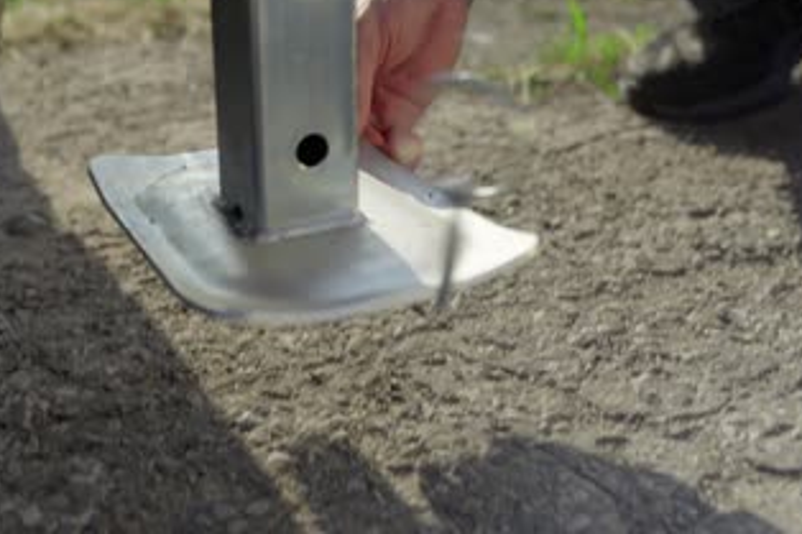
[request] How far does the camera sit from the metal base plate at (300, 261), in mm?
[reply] About 1412 mm.
